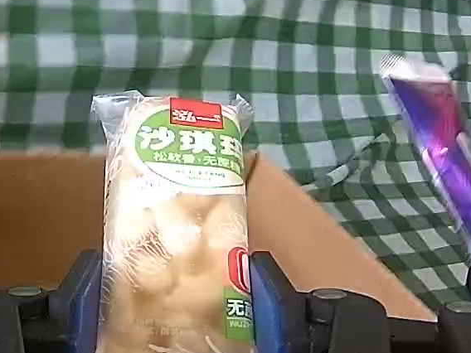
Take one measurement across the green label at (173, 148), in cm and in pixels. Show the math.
Real span ~ 3.0 cm
Opposite edges: (135, 143), (242, 158)
Span in pixels = sqrt((242 - 135)**2 + (158 - 143)**2) = 108 px
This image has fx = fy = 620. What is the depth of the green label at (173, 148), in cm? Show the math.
Depth = focal length * real span / span in pixels = 620 * 3.0 / 108 = 17.2 cm
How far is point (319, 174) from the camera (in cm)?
66.2
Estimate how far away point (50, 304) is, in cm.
10.5
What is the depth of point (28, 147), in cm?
56.0
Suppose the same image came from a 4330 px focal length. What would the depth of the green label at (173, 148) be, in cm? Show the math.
Depth = focal length * real span / span in pixels = 4330 * 3.0 / 108 = 120.3 cm
